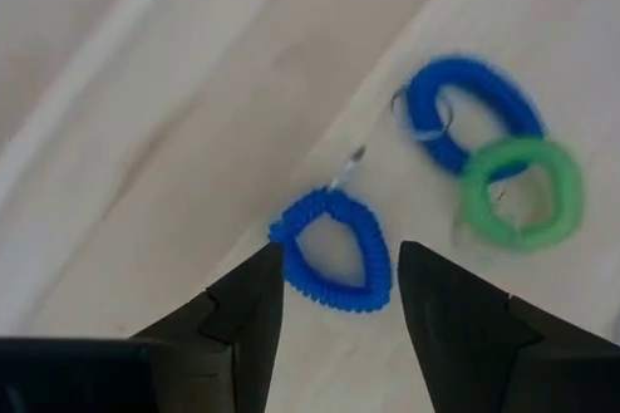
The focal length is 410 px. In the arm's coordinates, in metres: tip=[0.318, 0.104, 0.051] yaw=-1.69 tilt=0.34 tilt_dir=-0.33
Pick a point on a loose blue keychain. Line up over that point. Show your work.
Loose blue keychain: at (330, 249)
Spot straight below the gripper: (309, 236)
Offset right in the picture ≈ 0.009 m
Offset up in the picture ≈ -0.006 m
Picture right, in the arm's axes = (cos(yaw), sin(yaw)) = (cos(-1.69), sin(-1.69)) = (-0.119, -0.993)
Picture up, in the arm's axes = (-sin(yaw), cos(yaw)) = (0.993, -0.119)
Move = offset right × picture right + offset up × picture up = 0.009 × (-0.119, -0.993) + (-0.006) × (0.993, -0.119) = (-0.007, -0.008) m
Target = tip + move = (0.318, 0.104) + (-0.007, -0.008) = (0.311, 0.096) m
Length of the move = √((-0.007)² + (-0.008)²) = 0.011 m
Already lined up (within 0.02 m)? 0.011 < 0.02, so yes
